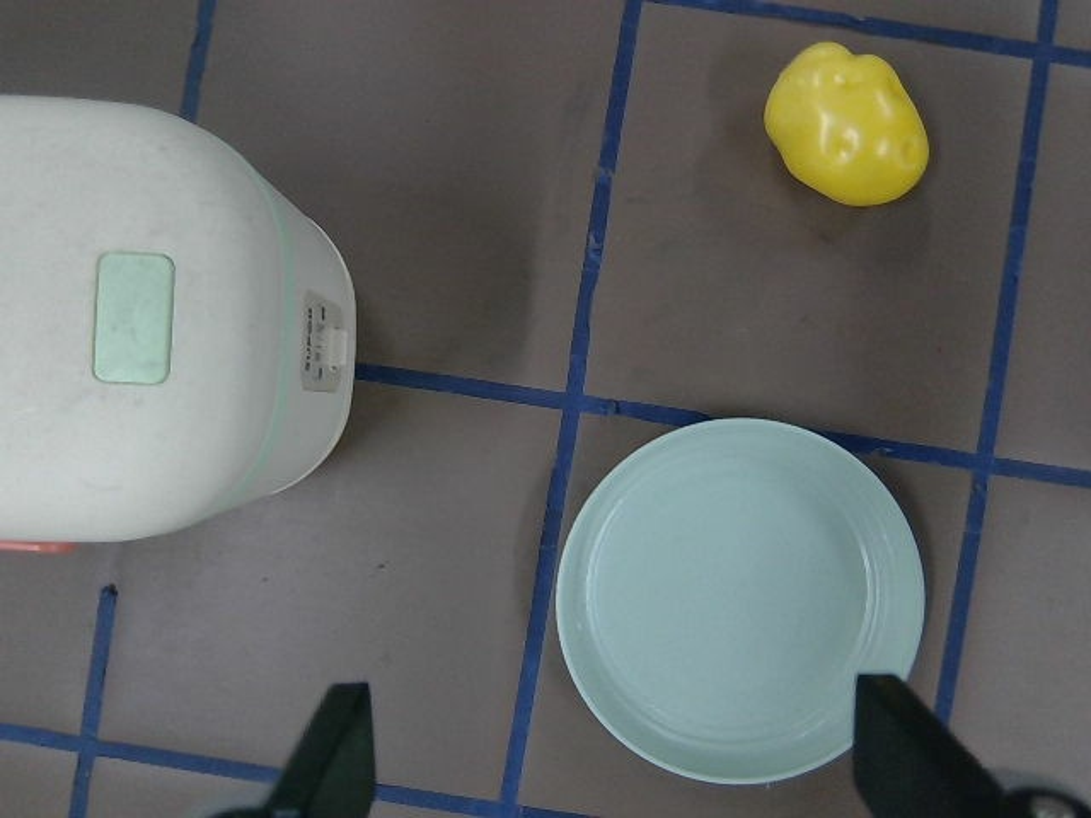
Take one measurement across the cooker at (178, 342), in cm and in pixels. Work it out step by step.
Actual size ≈ 14.9 cm
Edge pixels: (178, 118), (178, 527)
Size in the image = 527 − 118 = 409 px
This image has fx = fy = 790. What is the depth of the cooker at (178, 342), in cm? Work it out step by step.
Depth = focal length × actual size ÷ size in the image = 790 × 14.9 ÷ 409 = 28.8 cm
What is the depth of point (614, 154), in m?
0.457
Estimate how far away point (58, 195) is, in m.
0.269
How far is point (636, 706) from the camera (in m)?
0.448
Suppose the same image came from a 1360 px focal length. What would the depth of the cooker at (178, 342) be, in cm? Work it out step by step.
Depth = focal length × actual size ÷ size in the image = 1360 × 14.9 ÷ 409 = 49.5 cm
